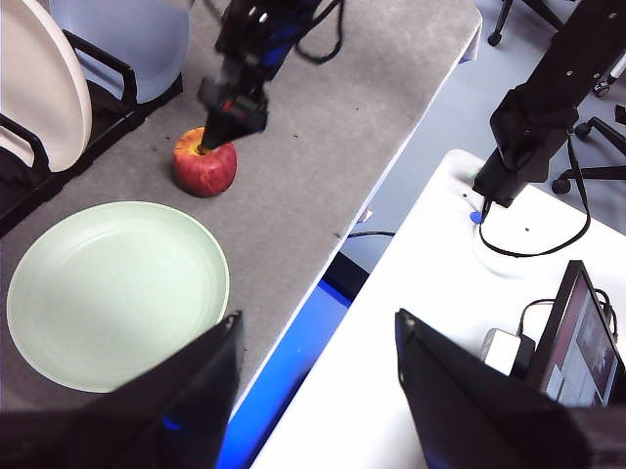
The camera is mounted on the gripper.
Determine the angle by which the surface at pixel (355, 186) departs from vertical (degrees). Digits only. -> 90
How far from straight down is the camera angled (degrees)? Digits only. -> 31
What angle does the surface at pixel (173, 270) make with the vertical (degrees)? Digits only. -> 88
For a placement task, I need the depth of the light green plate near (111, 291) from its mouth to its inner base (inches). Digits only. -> 0.8
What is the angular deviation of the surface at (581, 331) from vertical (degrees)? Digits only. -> 54
